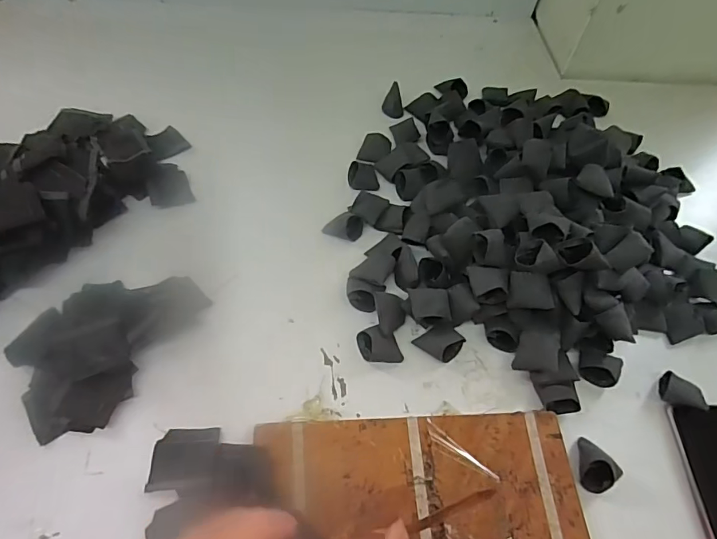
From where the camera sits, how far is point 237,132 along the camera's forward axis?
61.8 centimetres

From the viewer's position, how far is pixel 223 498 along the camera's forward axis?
1.213 ft

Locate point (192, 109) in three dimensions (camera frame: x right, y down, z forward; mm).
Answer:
(-229, -220, 630)

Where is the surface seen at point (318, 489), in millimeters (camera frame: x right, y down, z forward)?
(-33, 180, 374)

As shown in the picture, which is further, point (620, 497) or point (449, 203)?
point (449, 203)

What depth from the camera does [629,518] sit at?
1.297 ft

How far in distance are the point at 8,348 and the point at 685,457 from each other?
2.051ft

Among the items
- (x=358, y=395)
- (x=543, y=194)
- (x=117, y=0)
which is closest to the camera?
(x=358, y=395)

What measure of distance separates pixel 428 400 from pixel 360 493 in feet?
0.344

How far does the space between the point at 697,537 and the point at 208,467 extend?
1.381 ft

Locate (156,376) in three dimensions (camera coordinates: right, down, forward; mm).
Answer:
(-184, 98, 417)

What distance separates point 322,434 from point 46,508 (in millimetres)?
224

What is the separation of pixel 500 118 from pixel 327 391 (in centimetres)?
41.9

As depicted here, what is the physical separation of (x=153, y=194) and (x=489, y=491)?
0.463 meters

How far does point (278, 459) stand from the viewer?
15.09 inches

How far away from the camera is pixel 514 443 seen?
1.330 feet

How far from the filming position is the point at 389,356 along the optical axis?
0.442 m

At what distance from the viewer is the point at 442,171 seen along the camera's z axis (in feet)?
1.878

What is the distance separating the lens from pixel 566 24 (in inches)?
27.76

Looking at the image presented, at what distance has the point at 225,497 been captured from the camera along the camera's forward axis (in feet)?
1.214

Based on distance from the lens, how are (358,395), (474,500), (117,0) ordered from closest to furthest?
(474,500) → (358,395) → (117,0)
